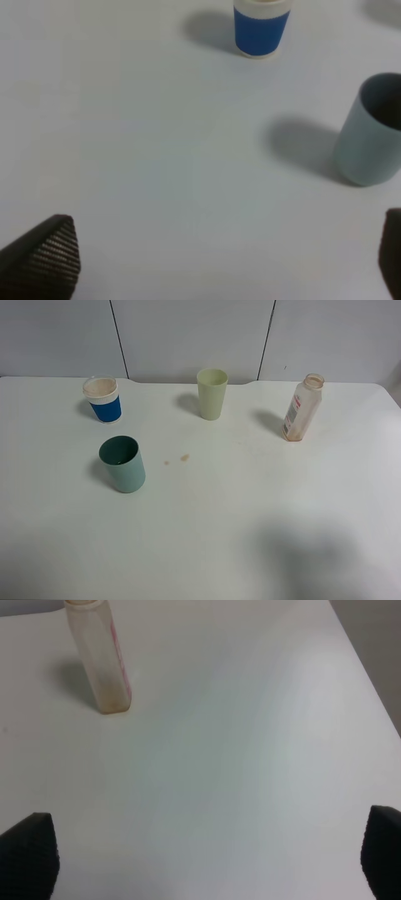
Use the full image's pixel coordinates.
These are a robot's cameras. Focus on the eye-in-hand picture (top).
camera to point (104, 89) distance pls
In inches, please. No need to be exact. 15
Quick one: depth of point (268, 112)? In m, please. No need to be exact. 0.35
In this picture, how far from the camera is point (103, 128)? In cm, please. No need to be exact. 34
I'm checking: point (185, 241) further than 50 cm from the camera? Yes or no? no
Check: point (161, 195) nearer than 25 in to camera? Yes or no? yes
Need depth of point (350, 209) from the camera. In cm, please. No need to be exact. 28
